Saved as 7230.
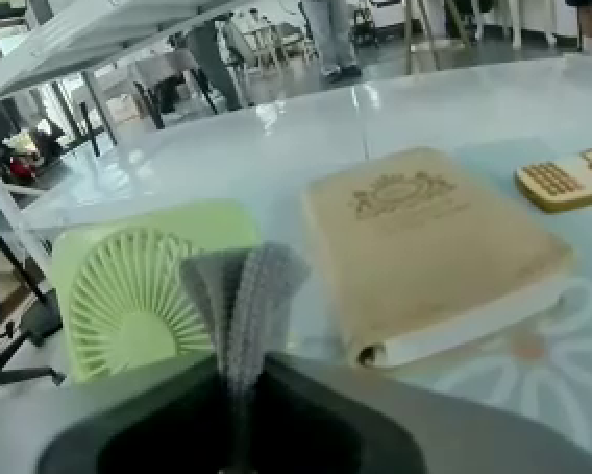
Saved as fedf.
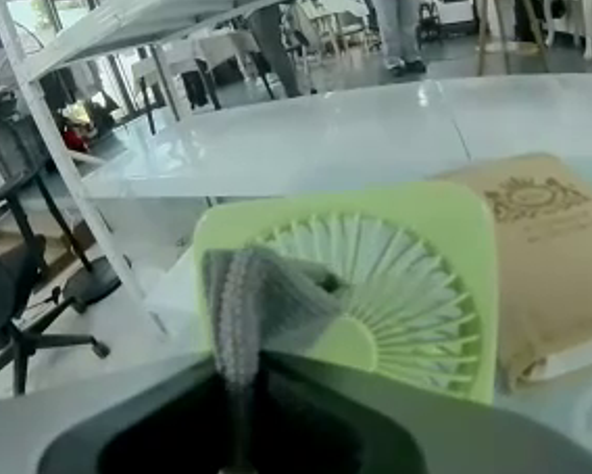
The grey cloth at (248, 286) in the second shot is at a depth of 4 inches.
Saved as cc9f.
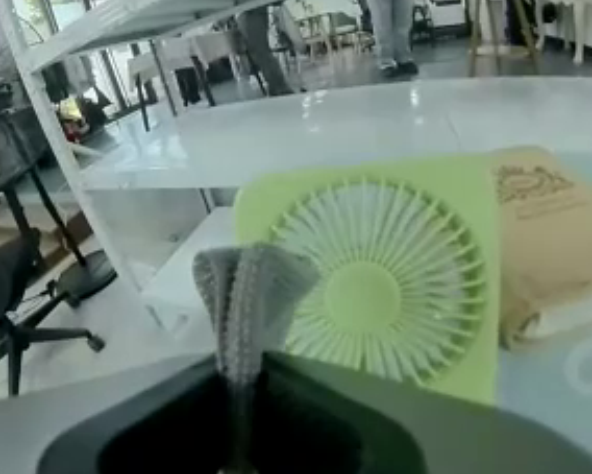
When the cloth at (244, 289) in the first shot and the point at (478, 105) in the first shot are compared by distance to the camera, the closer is the cloth at (244, 289) in the first shot.
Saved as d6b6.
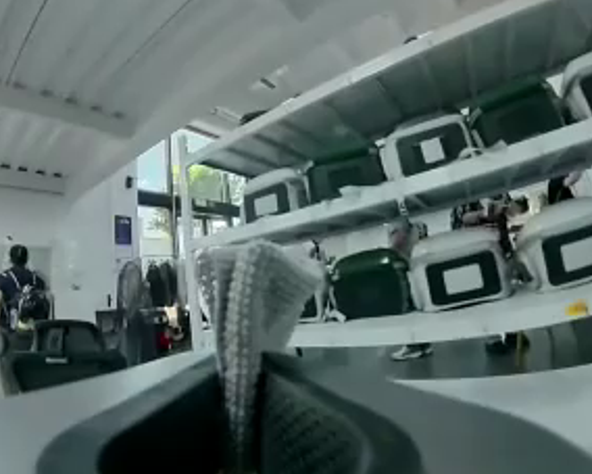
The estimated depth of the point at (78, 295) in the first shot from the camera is 6 inches.
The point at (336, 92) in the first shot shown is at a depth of 36 inches.
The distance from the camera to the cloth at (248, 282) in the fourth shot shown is 4 inches.
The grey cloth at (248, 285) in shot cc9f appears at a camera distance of 4 inches.
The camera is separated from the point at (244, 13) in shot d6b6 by 71 inches.
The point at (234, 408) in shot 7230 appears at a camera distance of 4 inches.
